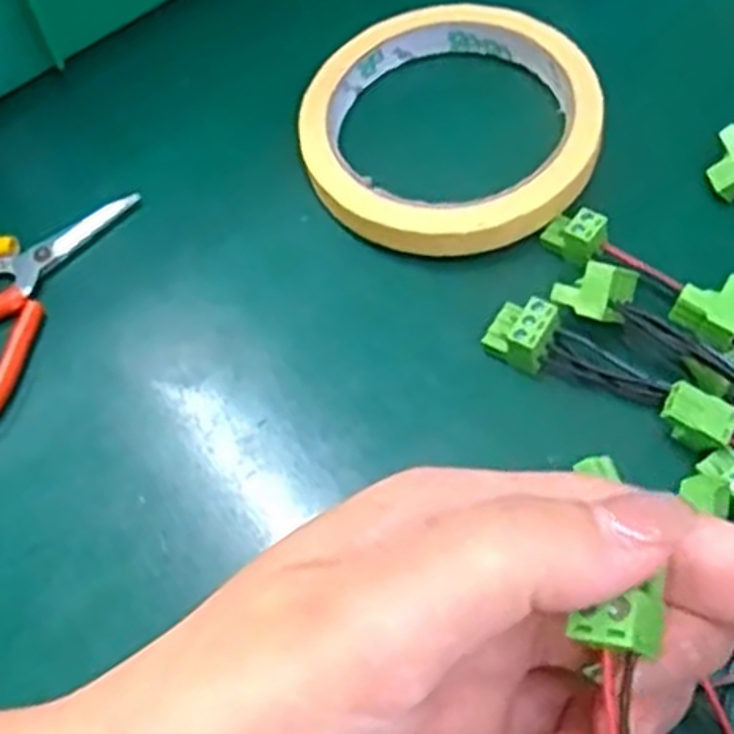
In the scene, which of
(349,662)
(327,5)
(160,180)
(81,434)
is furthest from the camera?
(327,5)

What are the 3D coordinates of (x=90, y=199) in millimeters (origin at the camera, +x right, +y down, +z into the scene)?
(-89, -54, 332)

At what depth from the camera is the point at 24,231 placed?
32.7cm

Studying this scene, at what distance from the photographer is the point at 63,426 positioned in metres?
0.301

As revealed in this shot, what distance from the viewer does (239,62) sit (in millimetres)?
362

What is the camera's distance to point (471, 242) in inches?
11.97

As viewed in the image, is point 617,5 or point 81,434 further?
point 617,5

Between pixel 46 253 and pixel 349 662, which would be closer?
pixel 349 662

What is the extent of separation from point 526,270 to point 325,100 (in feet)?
0.291

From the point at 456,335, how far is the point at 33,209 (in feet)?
0.468

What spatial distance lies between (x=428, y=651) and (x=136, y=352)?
0.188m

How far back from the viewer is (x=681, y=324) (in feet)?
0.910

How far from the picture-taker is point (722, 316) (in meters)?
0.266

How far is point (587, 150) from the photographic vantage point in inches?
12.03

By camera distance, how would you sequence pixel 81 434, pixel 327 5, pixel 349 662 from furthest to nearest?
pixel 327 5, pixel 81 434, pixel 349 662

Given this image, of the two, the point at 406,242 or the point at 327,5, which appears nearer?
the point at 406,242

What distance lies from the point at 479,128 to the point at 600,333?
10.1cm

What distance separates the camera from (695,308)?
26.7cm

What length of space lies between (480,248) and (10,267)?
0.481ft

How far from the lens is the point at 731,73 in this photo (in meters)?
0.366

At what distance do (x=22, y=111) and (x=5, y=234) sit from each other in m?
0.056

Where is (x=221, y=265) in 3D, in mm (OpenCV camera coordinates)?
(-45, -32, 321)

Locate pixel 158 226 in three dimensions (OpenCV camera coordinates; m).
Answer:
(-0.067, -0.045, 0.330)
